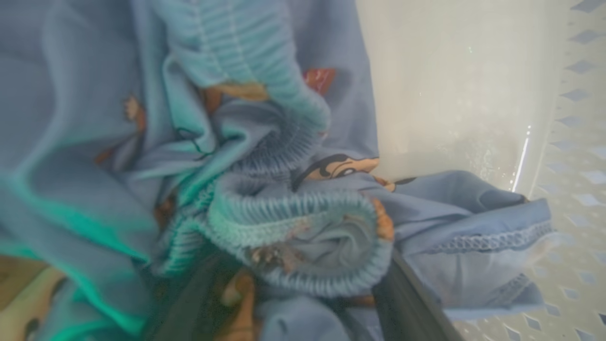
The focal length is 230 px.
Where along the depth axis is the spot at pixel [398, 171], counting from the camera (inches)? 5 inches.
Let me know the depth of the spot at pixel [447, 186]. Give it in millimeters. Its depth is about 109 millimeters.
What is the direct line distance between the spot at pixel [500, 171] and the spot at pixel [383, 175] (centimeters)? approx 7 centimeters
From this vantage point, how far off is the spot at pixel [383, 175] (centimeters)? About 11 centimeters from the camera.
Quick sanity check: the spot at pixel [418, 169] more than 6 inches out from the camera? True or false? false
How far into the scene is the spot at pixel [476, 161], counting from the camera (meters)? 0.12 meters, roughly.
